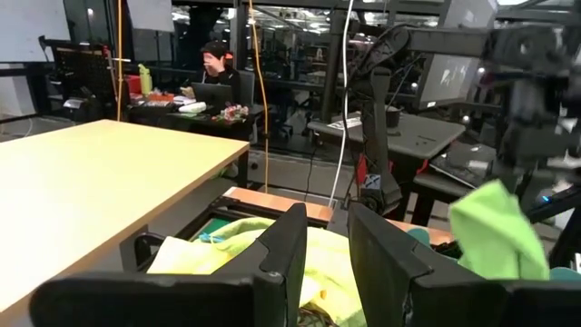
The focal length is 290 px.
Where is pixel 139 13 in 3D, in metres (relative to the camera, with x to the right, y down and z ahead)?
(-1.565, -1.559, 2.960)

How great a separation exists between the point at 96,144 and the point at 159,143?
0.209m

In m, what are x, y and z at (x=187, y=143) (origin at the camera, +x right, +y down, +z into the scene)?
(-0.412, -0.092, 1.145)

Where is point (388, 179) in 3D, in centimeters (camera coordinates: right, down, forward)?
(19.2, 2.6, 59.0)

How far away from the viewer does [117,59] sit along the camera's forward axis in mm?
1932

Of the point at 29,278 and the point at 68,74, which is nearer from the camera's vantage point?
the point at 29,278

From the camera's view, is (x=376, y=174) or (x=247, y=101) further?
(x=247, y=101)

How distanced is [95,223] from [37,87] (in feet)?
12.897

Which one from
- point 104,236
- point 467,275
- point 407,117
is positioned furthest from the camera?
point 407,117

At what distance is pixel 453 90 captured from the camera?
979mm

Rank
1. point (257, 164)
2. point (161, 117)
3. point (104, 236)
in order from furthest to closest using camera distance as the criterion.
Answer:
point (257, 164) → point (161, 117) → point (104, 236)

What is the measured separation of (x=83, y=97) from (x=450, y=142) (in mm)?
2313

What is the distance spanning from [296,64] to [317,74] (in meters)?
0.256

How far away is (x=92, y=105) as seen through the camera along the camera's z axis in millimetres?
2028

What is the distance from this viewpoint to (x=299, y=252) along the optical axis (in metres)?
0.074

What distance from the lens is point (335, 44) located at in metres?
1.011

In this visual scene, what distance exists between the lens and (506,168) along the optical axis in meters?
0.389

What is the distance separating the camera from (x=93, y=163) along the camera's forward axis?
35.28 inches

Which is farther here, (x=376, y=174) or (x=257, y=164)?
(x=257, y=164)

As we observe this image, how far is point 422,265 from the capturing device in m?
0.061

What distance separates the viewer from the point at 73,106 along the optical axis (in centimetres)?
211.7

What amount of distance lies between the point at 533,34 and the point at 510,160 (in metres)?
0.166

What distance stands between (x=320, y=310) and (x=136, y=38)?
3770 millimetres
